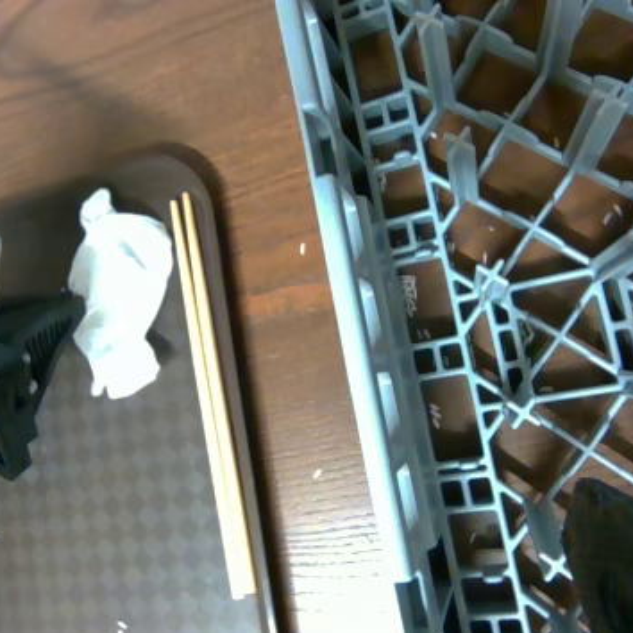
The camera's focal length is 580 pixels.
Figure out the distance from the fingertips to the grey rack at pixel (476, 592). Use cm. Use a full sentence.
From the fingertips, the distance to the grey rack comes to 3.3 centimeters.

